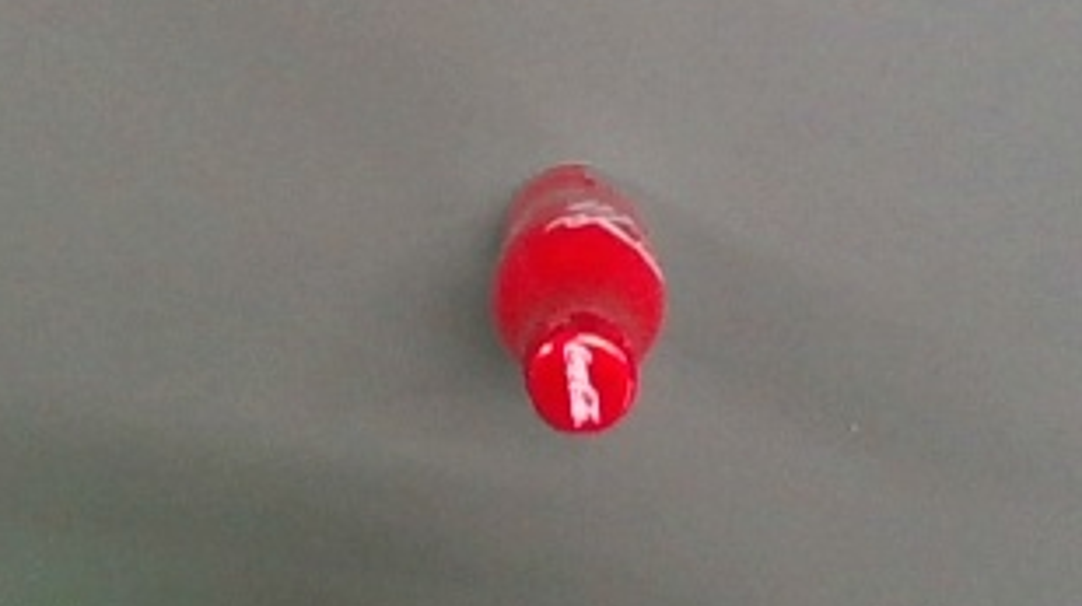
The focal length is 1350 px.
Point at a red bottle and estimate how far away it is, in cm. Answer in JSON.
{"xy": [579, 299], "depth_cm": 35.1}
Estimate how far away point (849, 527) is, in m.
0.526
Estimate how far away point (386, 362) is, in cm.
51.4
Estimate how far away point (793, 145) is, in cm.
50.1
